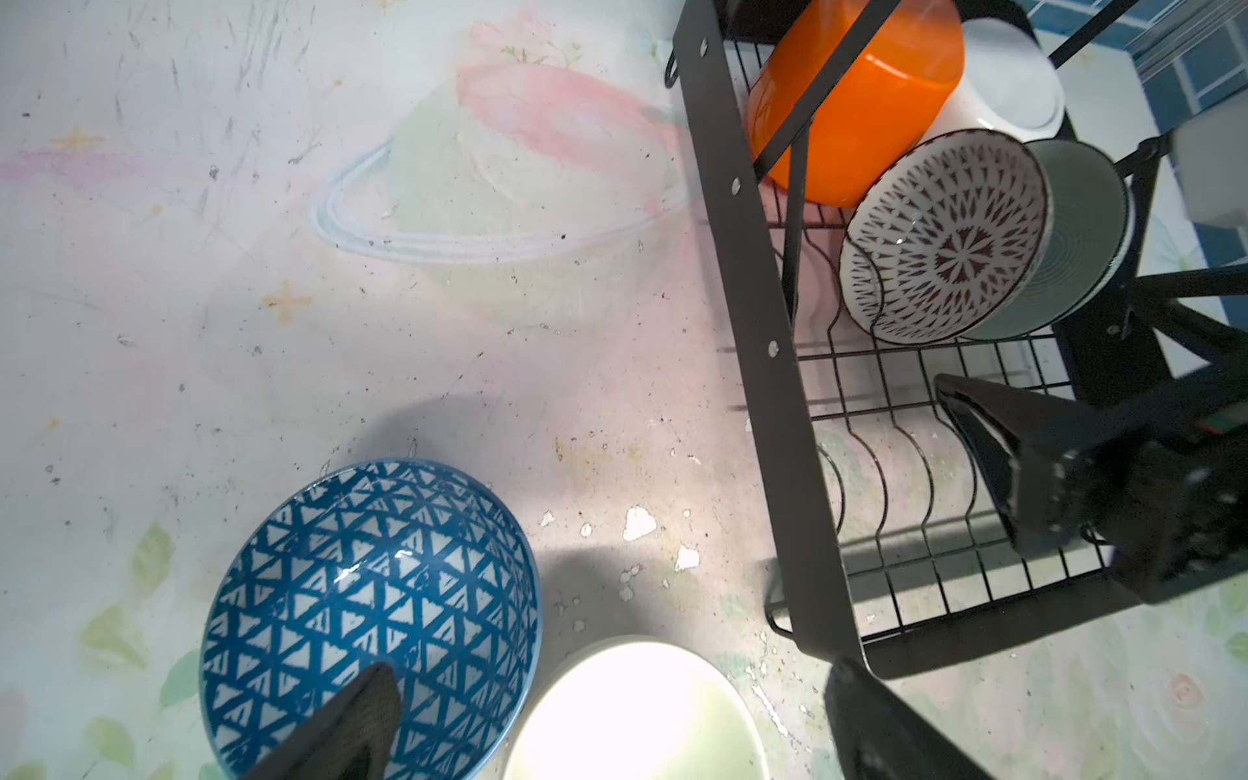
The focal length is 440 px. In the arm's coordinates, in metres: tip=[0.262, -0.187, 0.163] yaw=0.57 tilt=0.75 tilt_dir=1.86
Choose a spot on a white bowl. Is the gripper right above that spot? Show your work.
White bowl: pixel (639, 713)
Spot straight below the gripper: (540, 586)
Error right in the picture ≈ 0.055 m
Error up in the picture ≈ -0.062 m
Picture right, in the arm's axes = (cos(yaw), sin(yaw)) = (cos(0.57), sin(0.57)) = (0.842, 0.540)
Picture up, in the arm's axes = (-sin(yaw), cos(yaw)) = (-0.540, 0.842)
Move = error right × picture right + error up × picture up = 0.055 × (0.842, 0.540) + (-0.062) × (-0.540, 0.842) = (0.080, -0.023) m
New position = tip + move = (0.262, -0.187) + (0.080, -0.023) = (0.342, -0.210) m
Distance to move = √(0.080² + (-0.023)²) = 0.083 m
Lined up (within 0.02 m)? 0.083 ≥ 0.02, so no
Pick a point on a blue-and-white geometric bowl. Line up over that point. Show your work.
Blue-and-white geometric bowl: pixel (387, 570)
Spot straight below the gripper: (540, 586)
Error right in the picture ≈ -0.073 m
Error up in the picture ≈ 0.011 m
Picture right, in the arm's axes = (cos(yaw), sin(yaw)) = (cos(0.57), sin(0.57)) = (0.842, 0.540)
Picture up, in the arm's axes = (-sin(yaw), cos(yaw)) = (-0.540, 0.842)
Move = error right × picture right + error up × picture up = -0.073 × (0.842, 0.540) + 0.011 × (-0.540, 0.842) = (-0.067, -0.030) m
New position = tip + move = (0.262, -0.187) + (-0.067, -0.030) = (0.195, -0.217) m
Distance to move = √((-0.067)² + (-0.030)²) = 0.073 m
Lined up to begin with (within 0.02 m)? 0.073 ≥ 0.02, so no
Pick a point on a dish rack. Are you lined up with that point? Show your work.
Dish rack: pixel (912, 589)
Spot straight below the gripper: (540, 586)
Error right in the picture ≈ 0.242 m
Error up in the picture ≈ -0.008 m
Picture right, in the arm's axes = (cos(yaw), sin(yaw)) = (cos(0.57), sin(0.57)) = (0.842, 0.540)
Picture up, in the arm's axes = (-sin(yaw), cos(yaw)) = (-0.540, 0.842)
Move = error right × picture right + error up × picture up = 0.242 × (0.842, 0.540) + (-0.008) × (-0.540, 0.842) = (0.208, 0.124) m
New position = tip + move = (0.262, -0.187) + (0.208, 0.124) = (0.470, -0.063) m
Distance to move = √(0.208² + 0.124²) = 0.242 m
Lined up (within 0.02 m)? 0.242 ≥ 0.02, so no
